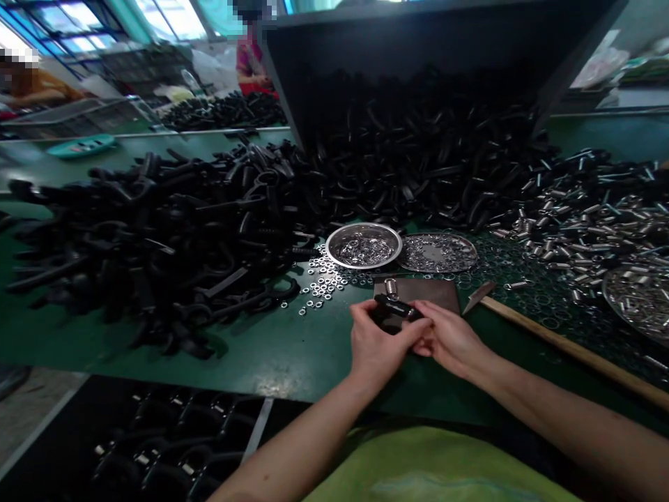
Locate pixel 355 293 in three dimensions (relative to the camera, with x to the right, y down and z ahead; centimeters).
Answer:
(4.5, 11.3, 42.9)

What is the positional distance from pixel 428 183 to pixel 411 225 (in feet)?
0.449

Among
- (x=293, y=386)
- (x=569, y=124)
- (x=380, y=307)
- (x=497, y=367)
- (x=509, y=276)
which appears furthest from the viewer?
(x=569, y=124)

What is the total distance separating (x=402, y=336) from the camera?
0.821 ft

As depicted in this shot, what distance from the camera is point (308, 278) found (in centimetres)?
47.6

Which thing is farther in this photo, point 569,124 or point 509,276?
point 569,124

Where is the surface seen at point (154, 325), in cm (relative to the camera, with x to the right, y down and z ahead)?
(-32.0, 17.9, 43.2)

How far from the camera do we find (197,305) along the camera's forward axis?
433 millimetres

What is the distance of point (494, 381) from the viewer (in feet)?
0.685

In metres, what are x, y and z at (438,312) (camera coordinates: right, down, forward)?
(0.138, 0.107, 0.273)

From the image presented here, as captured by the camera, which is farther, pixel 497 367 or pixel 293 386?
pixel 293 386

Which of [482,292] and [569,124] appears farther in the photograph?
[569,124]

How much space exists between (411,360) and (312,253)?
340 mm

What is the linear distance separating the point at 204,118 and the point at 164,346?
1663 millimetres

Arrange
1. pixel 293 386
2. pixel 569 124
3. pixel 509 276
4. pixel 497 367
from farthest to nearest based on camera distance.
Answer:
1. pixel 569 124
2. pixel 509 276
3. pixel 293 386
4. pixel 497 367

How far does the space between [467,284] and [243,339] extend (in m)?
0.439

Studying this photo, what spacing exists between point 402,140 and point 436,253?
1.398 feet

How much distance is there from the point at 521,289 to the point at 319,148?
0.667 meters

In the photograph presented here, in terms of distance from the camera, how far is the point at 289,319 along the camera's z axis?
42.1 centimetres

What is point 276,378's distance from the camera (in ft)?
1.160

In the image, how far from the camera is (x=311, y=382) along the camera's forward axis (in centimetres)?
33.7

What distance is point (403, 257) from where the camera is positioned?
1.534 feet

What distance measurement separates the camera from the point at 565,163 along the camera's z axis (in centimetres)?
41.5
